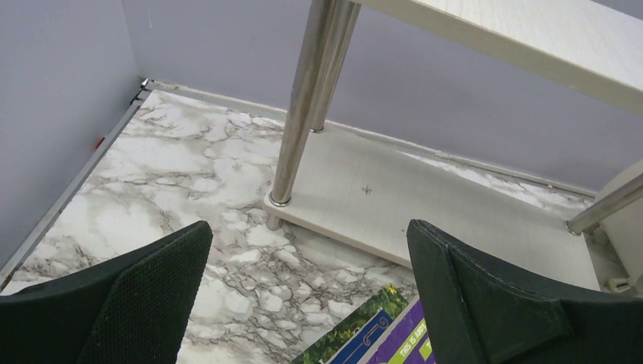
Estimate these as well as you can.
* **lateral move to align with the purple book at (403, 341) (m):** right 0.076
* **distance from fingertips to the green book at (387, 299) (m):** 0.206
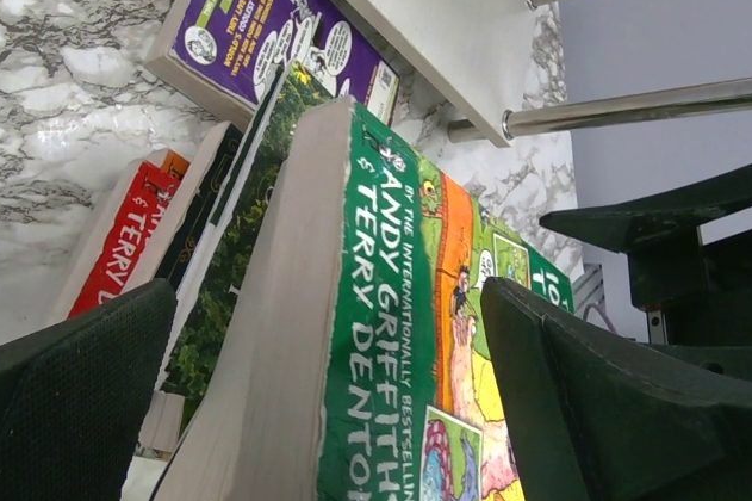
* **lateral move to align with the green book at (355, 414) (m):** right 0.008
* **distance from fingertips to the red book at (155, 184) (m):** 0.143
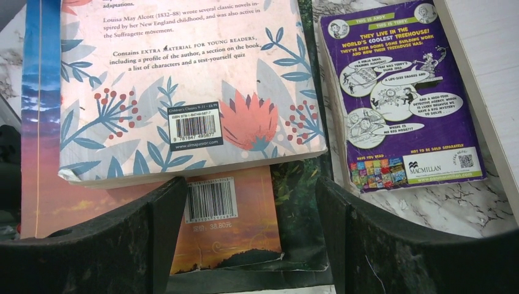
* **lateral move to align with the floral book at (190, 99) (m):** left 0.029
